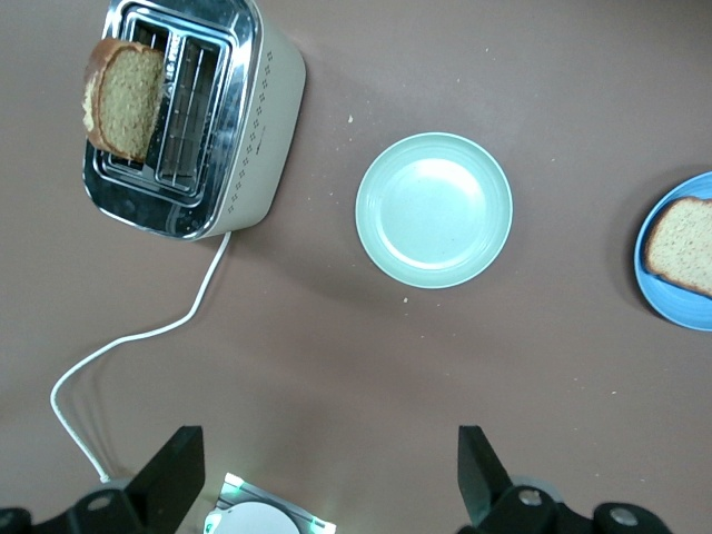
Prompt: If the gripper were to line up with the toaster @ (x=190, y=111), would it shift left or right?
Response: left

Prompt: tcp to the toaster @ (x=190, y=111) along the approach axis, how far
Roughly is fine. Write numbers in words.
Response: twenty-nine centimetres

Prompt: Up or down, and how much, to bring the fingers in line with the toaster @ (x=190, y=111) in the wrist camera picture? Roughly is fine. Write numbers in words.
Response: up twenty centimetres

